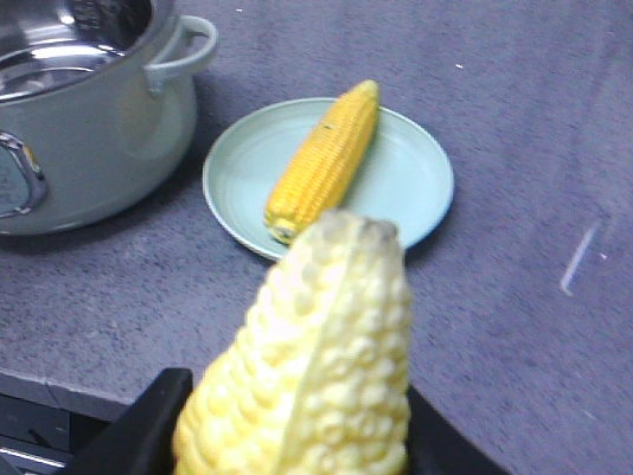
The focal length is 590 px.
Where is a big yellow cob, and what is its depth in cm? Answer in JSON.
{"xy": [313, 184], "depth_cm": 45.1}
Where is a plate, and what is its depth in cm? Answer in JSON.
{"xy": [403, 184], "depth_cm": 48.2}
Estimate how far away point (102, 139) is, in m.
0.428
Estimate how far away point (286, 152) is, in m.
0.506
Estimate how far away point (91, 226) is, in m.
0.476
